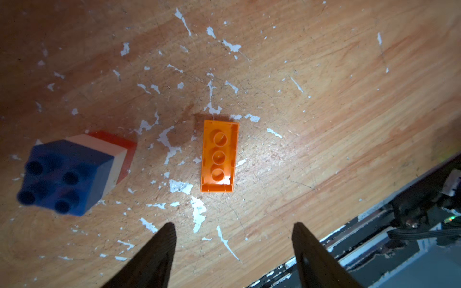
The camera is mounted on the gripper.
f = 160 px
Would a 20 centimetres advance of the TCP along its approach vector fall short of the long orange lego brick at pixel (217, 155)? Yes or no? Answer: no
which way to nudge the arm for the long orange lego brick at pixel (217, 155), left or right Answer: left
